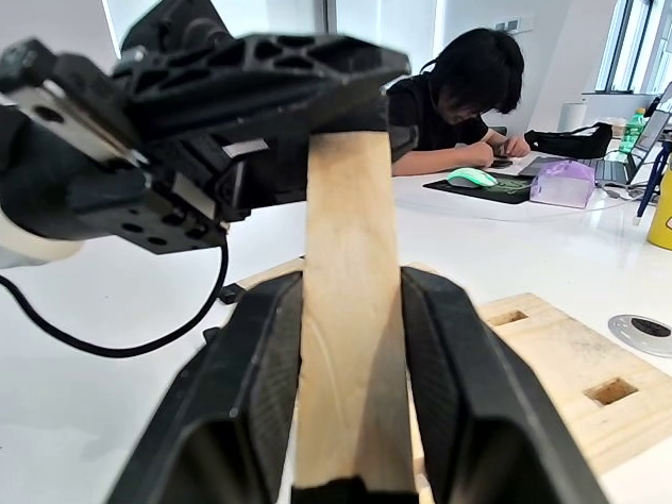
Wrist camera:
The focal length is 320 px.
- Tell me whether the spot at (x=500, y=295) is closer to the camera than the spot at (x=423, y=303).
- no
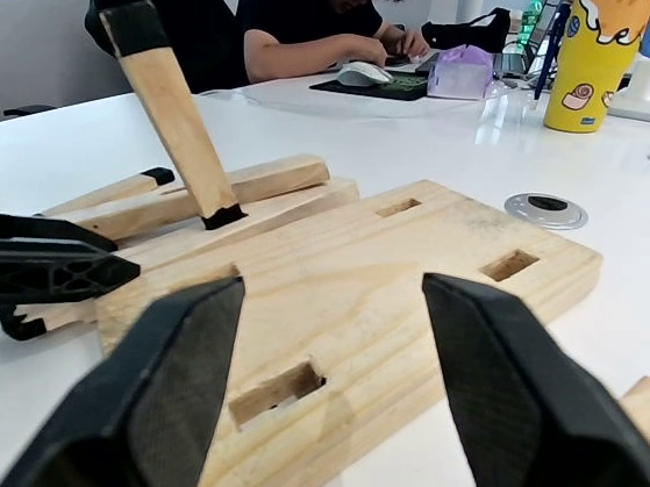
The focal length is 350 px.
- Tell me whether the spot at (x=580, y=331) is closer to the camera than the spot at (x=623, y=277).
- yes
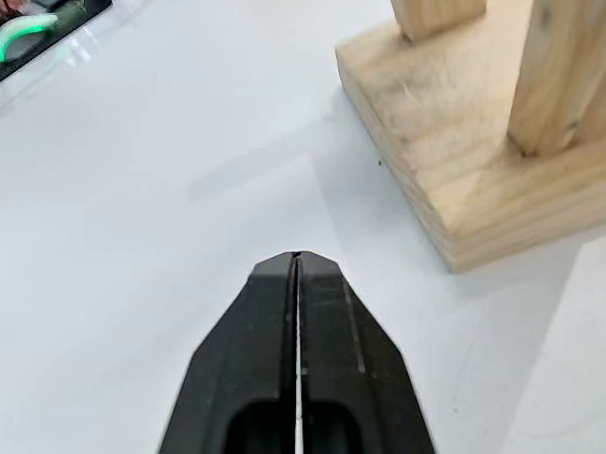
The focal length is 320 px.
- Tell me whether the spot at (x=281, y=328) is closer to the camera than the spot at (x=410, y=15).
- yes
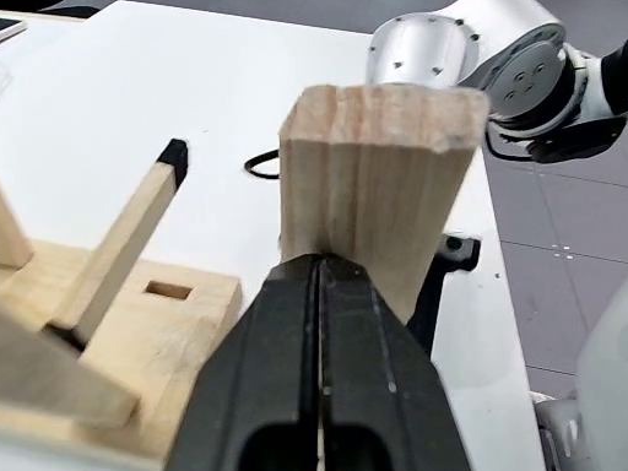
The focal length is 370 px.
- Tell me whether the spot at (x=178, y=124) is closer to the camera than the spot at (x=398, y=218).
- no
